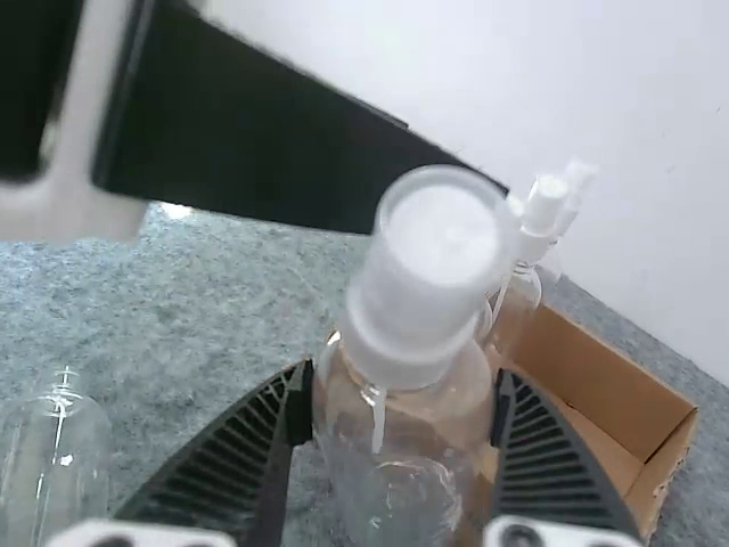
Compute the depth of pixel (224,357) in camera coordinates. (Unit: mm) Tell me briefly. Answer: It's about 295 mm away.
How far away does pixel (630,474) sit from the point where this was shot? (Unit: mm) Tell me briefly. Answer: The camera is 313 mm from pixel (630,474).
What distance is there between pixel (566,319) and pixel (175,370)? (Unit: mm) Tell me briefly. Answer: roughly 240 mm
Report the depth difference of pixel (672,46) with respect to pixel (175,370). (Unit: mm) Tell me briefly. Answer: Depth difference is 139 mm.
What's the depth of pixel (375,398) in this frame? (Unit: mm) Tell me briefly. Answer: Roughly 112 mm from the viewpoint.
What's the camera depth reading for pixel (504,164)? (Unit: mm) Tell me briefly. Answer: I'd estimate 545 mm.
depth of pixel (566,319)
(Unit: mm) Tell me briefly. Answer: I'd say 335 mm.
